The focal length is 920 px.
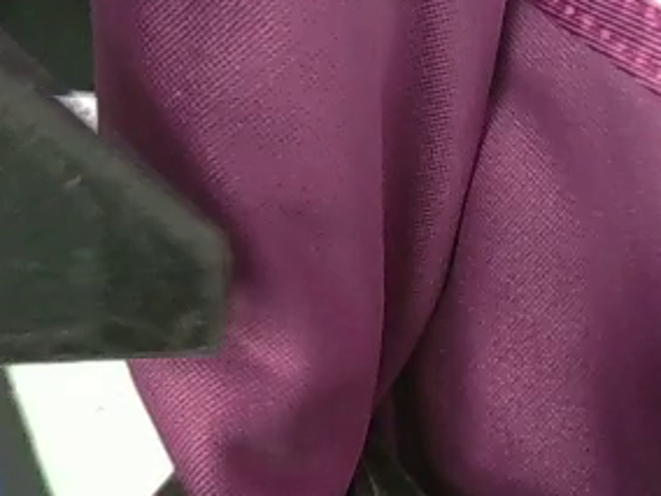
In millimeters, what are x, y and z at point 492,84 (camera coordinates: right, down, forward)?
(20, -20, 119)

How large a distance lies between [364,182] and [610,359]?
0.116 ft

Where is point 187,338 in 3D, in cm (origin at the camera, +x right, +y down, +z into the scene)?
(-1.4, 0.9, 8.8)

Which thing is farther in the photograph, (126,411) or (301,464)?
(126,411)

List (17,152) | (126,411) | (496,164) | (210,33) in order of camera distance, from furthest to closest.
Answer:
(126,411) → (496,164) → (210,33) → (17,152)

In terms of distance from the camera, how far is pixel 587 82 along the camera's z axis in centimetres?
11.0

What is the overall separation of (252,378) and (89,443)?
0.560ft

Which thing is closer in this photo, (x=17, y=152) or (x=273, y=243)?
(x=17, y=152)

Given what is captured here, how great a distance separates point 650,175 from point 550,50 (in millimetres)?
21

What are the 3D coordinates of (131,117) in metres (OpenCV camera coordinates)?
(-0.022, -0.014, 0.102)

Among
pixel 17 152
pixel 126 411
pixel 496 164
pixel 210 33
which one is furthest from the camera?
pixel 126 411

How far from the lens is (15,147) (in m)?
0.077

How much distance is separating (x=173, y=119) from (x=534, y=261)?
0.154 ft

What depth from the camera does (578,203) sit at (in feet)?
0.363

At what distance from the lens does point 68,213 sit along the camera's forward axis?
80 millimetres

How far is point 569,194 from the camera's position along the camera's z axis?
0.367 ft

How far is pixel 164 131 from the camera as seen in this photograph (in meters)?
0.100

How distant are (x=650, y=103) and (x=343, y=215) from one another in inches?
1.43

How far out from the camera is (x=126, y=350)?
0.087 metres

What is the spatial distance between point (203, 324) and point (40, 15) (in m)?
0.097

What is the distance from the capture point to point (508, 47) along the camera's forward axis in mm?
118

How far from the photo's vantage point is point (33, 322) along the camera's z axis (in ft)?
0.276

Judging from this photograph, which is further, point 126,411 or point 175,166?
point 126,411
